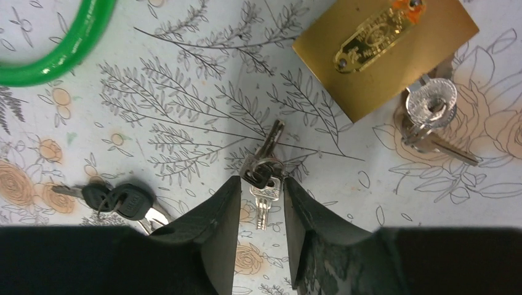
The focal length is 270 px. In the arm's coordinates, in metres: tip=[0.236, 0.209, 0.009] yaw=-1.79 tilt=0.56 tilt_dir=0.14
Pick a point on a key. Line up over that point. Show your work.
Key: pixel (261, 166)
Going straight down, the gripper lands at: (262, 183)
Offset right in the image ≈ 0.001 m
Offset up in the image ≈ 0.010 m
Image right, in the arm's axes = (cos(yaw), sin(yaw)) = (cos(-1.79), sin(-1.79)) = (-0.217, -0.976)
Image up, in the arm's axes = (-sin(yaw), cos(yaw)) = (0.976, -0.217)
Move = offset right * image right + offset up * image up = 0.001 * (-0.217, -0.976) + 0.010 * (0.976, -0.217) = (0.010, -0.003) m
Goal = tip + move = (0.236, 0.209) + (0.010, -0.003) = (0.246, 0.206) m
Distance to move = sqrt(0.010^2 + (-0.003)^2) = 0.010 m
Lined up before moving (within 0.02 m)? 0.010 < 0.02, so yes
